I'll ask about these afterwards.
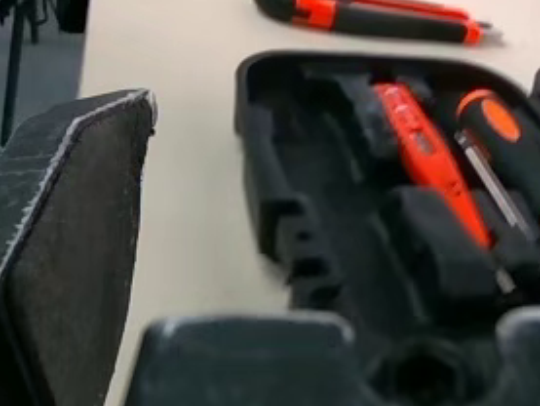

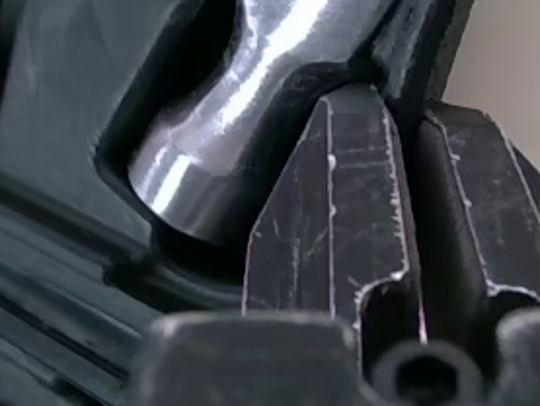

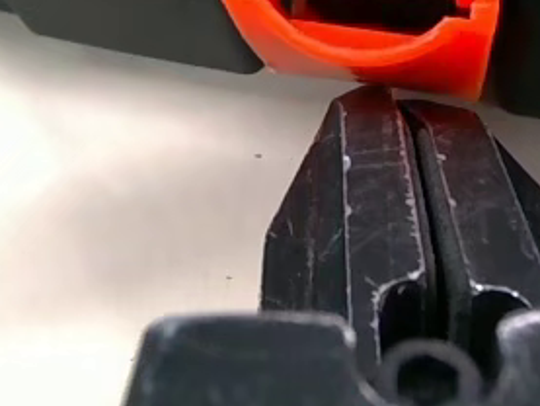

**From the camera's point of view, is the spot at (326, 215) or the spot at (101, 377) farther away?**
spot at (101, 377)

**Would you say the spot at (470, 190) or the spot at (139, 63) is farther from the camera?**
spot at (139, 63)

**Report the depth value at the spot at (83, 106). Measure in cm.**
12.3

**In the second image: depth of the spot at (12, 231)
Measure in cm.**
11.7

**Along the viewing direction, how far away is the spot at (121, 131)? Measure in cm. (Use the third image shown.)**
11.9

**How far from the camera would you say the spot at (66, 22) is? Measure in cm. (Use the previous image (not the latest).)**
10.9

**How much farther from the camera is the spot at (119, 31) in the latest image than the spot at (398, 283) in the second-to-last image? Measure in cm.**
5.4

